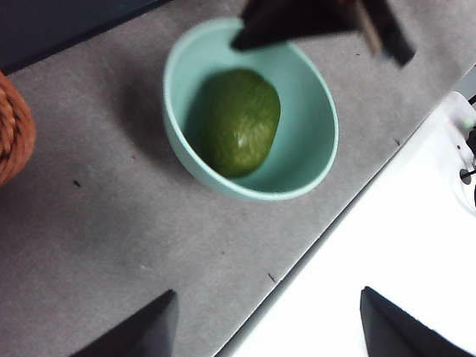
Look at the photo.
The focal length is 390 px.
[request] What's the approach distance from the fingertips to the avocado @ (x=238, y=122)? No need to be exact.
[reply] 6 inches
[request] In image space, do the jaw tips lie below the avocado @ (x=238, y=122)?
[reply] yes
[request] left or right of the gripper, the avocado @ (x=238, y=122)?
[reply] left
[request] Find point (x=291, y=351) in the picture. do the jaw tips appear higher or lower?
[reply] higher
